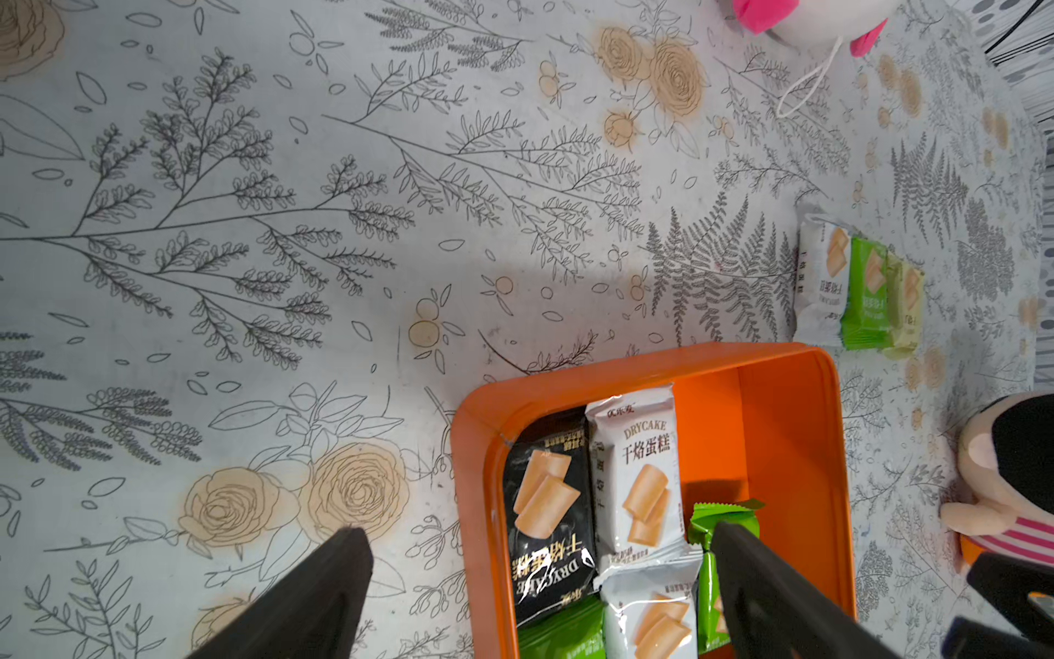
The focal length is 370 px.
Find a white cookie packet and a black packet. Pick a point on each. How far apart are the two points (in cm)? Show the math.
White cookie packet: pixel (649, 614), depth ≈ 16.7 cm
Black packet: pixel (554, 564), depth ≈ 14.7 cm
Offset across the image ≈ 5.5 cm
Depth offset = 16.7 - 14.7 = 2.0 cm
Distance = sqrt(offset across the image^2 + depth offset^2) = sqrt(5.5^2 + 2.0^2) = 5.9 cm
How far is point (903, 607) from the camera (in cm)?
32.5
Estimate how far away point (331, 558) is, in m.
0.08
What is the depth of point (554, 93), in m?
0.19
